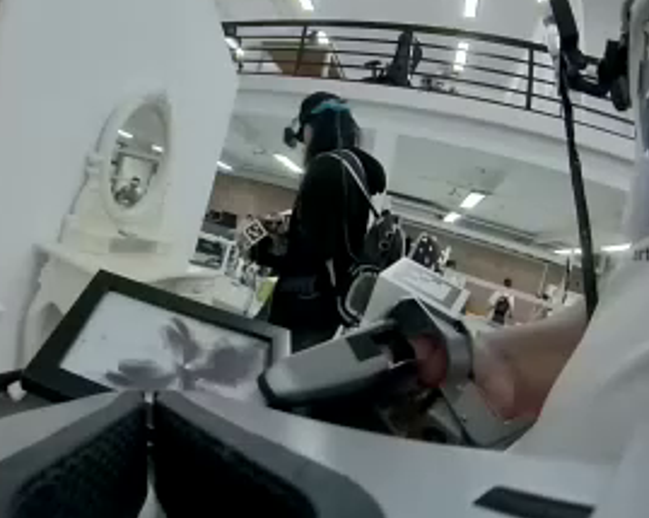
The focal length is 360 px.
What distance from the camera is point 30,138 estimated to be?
92.3 cm

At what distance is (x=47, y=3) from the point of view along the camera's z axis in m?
0.794

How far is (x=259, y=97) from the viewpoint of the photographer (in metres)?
3.612

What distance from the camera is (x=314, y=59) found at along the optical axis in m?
3.864

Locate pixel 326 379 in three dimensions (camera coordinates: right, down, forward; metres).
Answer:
(0.004, 0.070, 0.220)

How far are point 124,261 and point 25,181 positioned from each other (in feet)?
1.997

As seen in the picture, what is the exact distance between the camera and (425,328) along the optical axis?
256 mm

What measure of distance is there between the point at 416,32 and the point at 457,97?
90.4 cm

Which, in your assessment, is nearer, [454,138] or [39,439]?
[39,439]

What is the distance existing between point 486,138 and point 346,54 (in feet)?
5.700

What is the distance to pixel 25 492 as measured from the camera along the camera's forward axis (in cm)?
4.6

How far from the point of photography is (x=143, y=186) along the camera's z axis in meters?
1.644

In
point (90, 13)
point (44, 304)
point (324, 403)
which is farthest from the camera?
point (44, 304)

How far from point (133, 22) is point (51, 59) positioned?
496mm

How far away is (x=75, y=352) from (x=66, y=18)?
4.540 feet

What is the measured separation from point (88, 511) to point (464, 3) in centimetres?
541.9

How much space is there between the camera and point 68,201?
3.957 ft

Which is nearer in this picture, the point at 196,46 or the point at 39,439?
the point at 39,439

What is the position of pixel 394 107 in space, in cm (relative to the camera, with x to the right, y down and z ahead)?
(68.5, -131.8, 329.9)

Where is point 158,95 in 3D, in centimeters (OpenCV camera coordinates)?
(-73.0, -78.2, 147.9)

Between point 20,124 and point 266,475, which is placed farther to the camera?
point 20,124

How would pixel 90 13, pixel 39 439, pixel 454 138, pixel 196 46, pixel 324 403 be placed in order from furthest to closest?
pixel 454 138 → pixel 196 46 → pixel 90 13 → pixel 324 403 → pixel 39 439

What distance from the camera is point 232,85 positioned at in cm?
226.0
